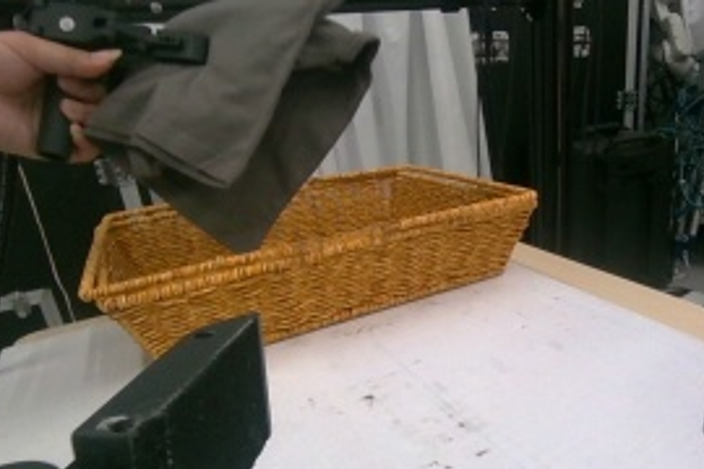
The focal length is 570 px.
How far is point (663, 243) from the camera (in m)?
2.164
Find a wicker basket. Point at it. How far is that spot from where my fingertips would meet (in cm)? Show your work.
Where the fingertips would meet: at (479, 344), depth ≈ 11.2 cm
Wicker basket: at (387, 235), depth ≈ 49.4 cm
Forward = object depth - fingertip depth = 49.4 - 11.2 = 38.2 cm
Right of the fingertips ≈ -5.0 cm
Down from the fingertips ≈ -7.2 cm
Straight-line distance = √(forward² + right² + down²) = √(38.2² + (-5.0)² + (-7.2)²) = 39.2 cm
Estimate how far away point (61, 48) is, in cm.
41.3
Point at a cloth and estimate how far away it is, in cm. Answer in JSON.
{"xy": [222, 128], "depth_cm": 41.8}
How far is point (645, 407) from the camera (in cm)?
36.3
